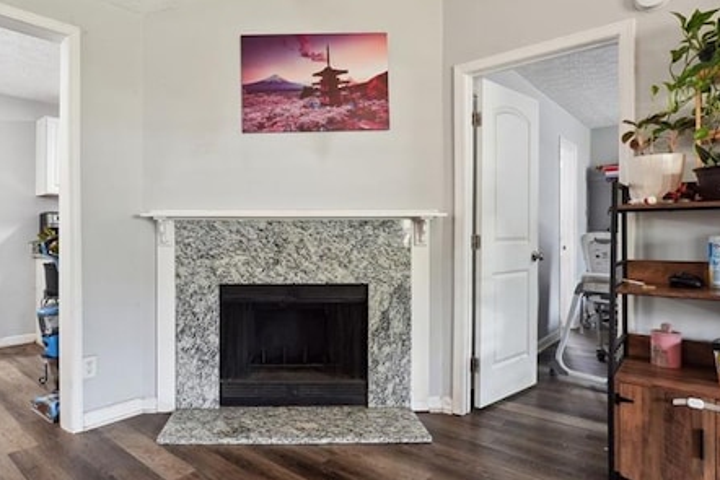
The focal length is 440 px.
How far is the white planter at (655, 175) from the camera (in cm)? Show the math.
Opposite edges: (627, 177), (682, 177)
True span ≈ 21.7 cm
Apparent span = 682 − 627 = 55 px
Distance = focal length × true span ÷ apparent span = 440 × 21.7 ÷ 55 = 173.6 cm
